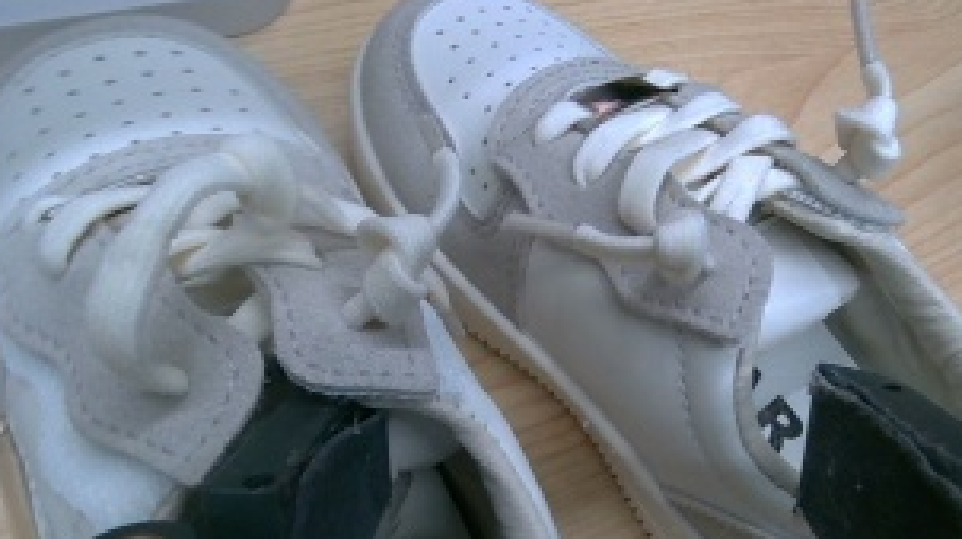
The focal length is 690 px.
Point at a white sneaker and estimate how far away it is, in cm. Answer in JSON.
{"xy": [673, 263], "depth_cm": 11.2}
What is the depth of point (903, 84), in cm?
23.5
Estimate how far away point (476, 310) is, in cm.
14.9
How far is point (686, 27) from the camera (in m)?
0.217
